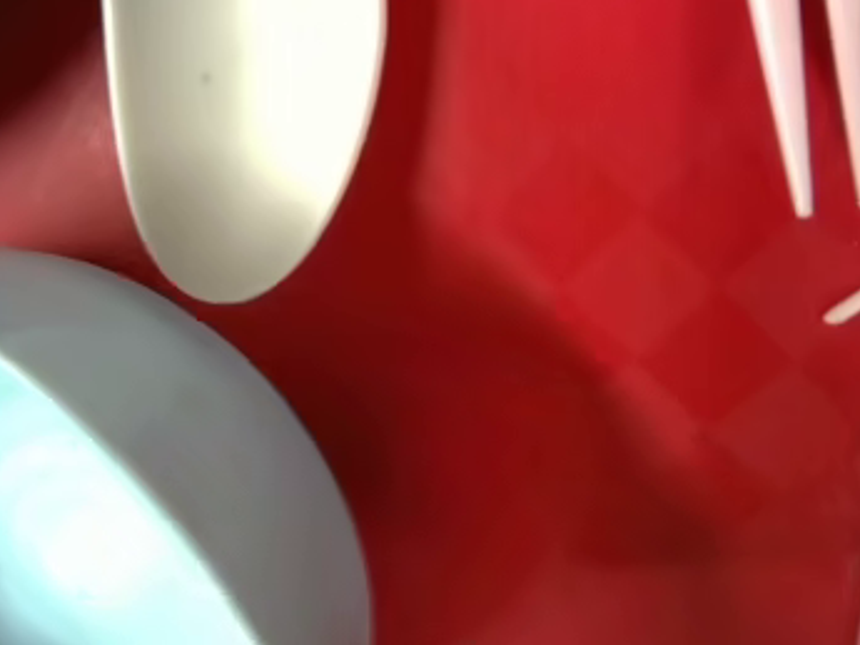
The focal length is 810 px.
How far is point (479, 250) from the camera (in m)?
0.098
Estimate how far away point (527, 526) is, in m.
0.110
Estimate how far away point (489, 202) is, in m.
0.096
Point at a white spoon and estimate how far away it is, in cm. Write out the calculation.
Location: (243, 38)
Endpoints: (118, 131), (365, 131)
Size in the image = 365 - 118 = 247 px
True size ≈ 2.9 cm
Distance from the camera = focal length · true size / size in the image = 810 · 2.9 / 247 = 9.5 cm
